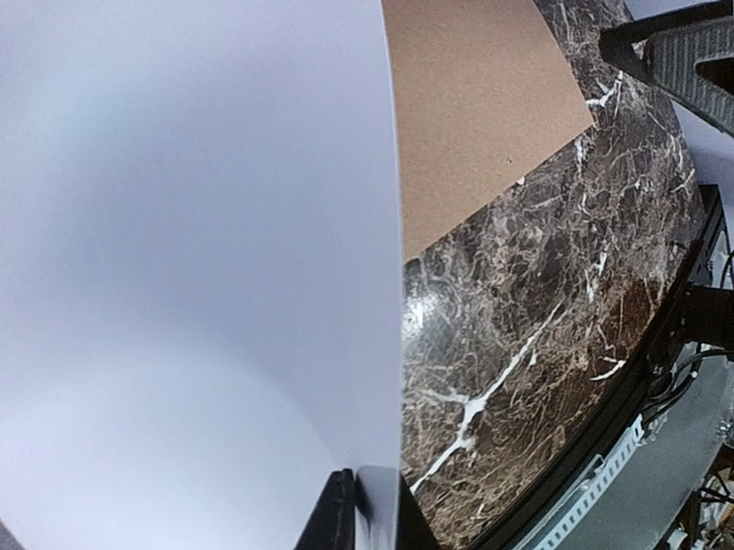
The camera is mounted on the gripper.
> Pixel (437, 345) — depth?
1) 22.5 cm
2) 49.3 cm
1
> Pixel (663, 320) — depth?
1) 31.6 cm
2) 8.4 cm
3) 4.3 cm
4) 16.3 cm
1
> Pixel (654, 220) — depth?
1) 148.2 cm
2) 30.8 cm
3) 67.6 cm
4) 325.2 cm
2
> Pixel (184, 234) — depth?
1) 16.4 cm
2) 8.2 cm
1
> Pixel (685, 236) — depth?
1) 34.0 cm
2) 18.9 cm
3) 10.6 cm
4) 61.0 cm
1
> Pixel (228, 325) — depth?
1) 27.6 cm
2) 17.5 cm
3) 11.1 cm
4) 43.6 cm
2
